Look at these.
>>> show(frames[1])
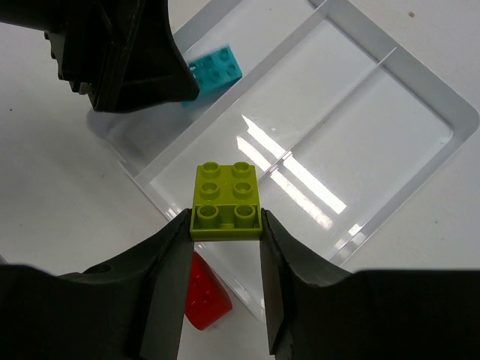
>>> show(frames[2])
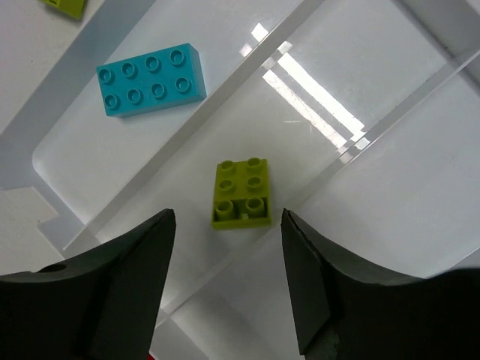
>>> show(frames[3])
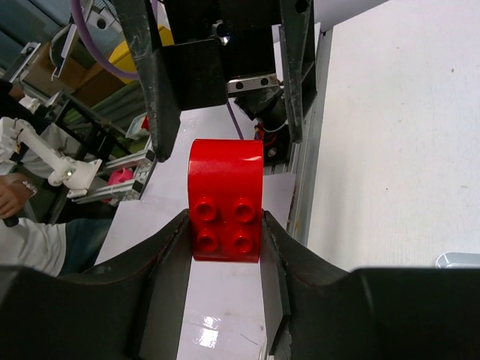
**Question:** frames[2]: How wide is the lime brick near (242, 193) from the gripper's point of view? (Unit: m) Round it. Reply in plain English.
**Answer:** The lime brick near (242, 193): about 0.03 meters.

